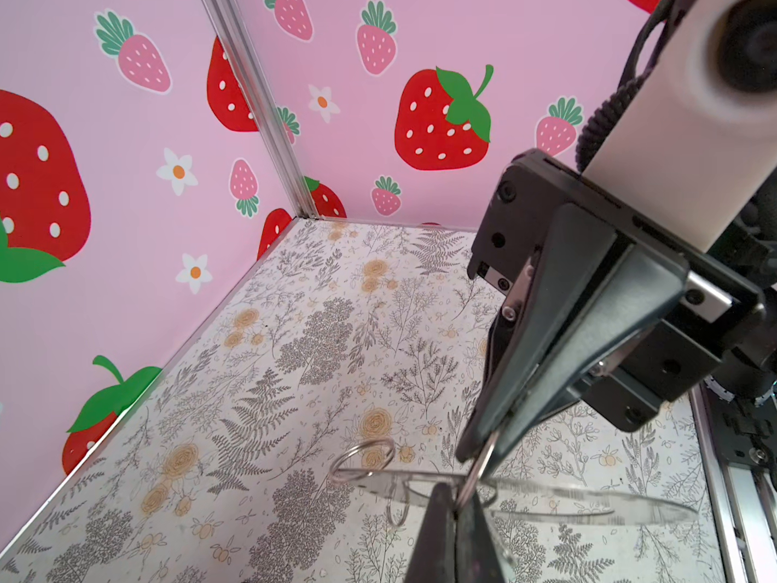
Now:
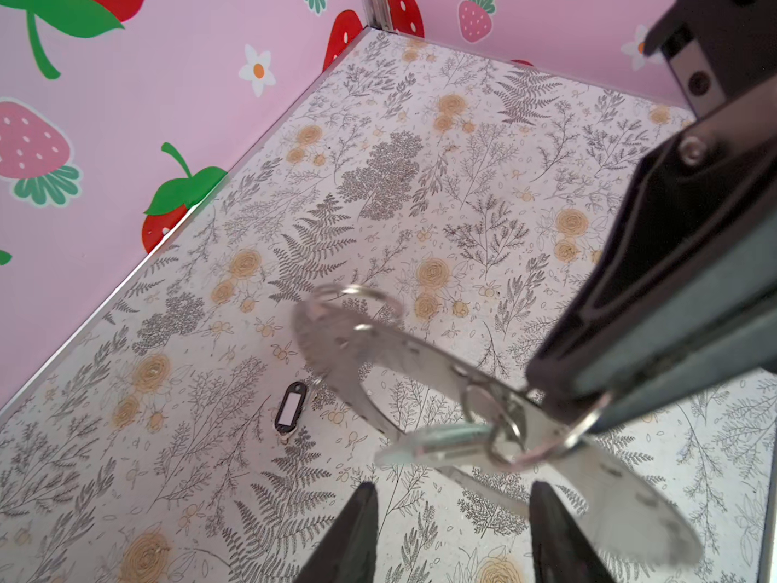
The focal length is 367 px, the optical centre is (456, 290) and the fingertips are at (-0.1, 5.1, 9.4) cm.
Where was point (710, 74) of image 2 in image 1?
[505, 278]
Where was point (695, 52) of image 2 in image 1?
[493, 271]
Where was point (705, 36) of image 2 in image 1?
[493, 264]
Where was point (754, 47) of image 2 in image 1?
[512, 264]
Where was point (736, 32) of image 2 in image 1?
[503, 259]
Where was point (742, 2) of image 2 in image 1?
[499, 246]
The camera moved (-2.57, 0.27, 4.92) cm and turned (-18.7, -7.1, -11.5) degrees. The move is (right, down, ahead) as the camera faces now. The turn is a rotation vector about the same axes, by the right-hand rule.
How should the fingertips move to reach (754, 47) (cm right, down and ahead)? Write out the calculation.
Same point in image 1: (512, 264)
Lens distortion: small
Corrected for the turn = (512, 264) rotated by (18.7, 7.1, 11.5) degrees = (584, 153)
Shift in x = 584 - 754 = -170 px
Pixels from centre = 584 - 456 = 128 px
Depth = (focal length · move right - pixels from centre · move ahead) / shift = (367 · (-2.57) - 128 · 4.92) / (-170) = (-943.19 - 629.76) / (-170) = -1572.95 / (-170) = 9.3 cm
Right of the camera ≈ 7.5 cm
Down from the camera ≈ -5.7 cm
Offset = (right, down, depth) - fingertips = (7.5, -5.7, 9.3) - (-0.1, 5.1, 9.4) = (7.6, -10.8, -0.1) cm
If I closed now, would that point be between the fingertips? no
